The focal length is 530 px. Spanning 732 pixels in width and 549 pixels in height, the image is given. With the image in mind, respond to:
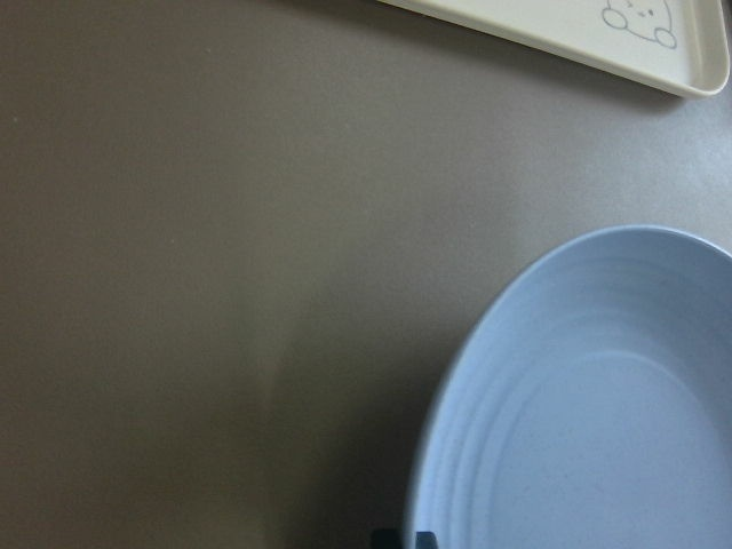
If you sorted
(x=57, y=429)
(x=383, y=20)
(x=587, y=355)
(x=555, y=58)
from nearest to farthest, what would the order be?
(x=57, y=429) → (x=587, y=355) → (x=383, y=20) → (x=555, y=58)

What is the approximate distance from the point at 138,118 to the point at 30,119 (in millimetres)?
32

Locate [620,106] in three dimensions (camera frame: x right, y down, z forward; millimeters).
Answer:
(136, -91, 284)

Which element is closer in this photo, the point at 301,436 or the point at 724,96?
the point at 301,436

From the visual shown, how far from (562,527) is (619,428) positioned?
0.046 m

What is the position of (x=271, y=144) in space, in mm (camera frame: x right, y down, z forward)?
(-35, -50, 199)

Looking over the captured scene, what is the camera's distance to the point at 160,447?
16.5 cm

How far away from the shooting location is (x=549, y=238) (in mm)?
246

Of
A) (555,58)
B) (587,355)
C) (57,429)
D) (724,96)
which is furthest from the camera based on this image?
(724,96)

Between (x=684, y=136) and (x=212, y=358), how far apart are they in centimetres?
28.5

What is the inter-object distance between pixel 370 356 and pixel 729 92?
0.298 metres

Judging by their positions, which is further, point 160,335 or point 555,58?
point 555,58

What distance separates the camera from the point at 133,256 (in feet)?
0.564

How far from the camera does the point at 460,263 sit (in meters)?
0.224

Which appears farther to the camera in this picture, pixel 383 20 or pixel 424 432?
pixel 383 20

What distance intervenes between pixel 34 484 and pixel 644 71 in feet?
1.071

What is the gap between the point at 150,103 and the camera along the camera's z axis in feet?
0.602

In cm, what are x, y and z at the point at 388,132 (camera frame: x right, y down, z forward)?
(0.9, -6.1, 22.1)

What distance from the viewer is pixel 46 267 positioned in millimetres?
161

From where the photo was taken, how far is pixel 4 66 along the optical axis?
0.167 metres

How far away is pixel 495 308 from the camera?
0.170 m

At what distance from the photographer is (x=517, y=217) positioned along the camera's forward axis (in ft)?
0.790

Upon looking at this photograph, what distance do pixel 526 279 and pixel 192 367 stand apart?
0.372 feet
